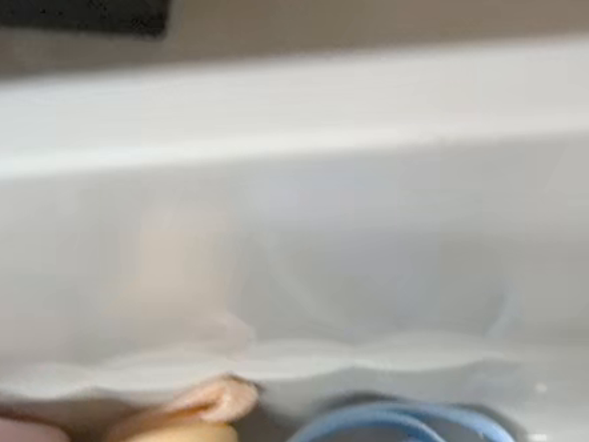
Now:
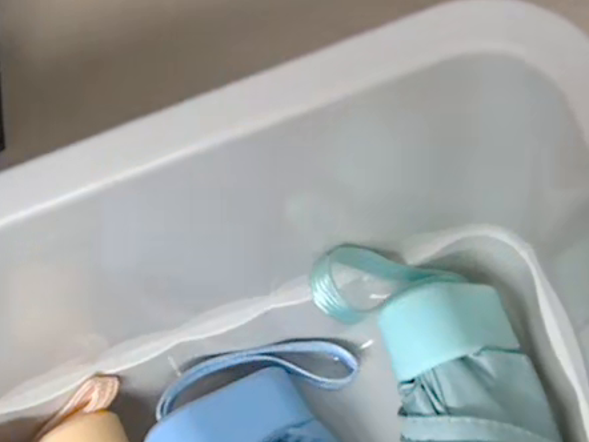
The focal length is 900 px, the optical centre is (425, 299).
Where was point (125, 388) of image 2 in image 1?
[263, 402]
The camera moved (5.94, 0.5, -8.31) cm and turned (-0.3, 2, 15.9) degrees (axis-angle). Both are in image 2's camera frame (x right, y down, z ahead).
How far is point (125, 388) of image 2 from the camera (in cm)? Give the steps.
In image 1: (263, 402)
Lens distortion: small, but non-square pixels can throw off triangulation
Depth by eye ≈ 29.7 cm
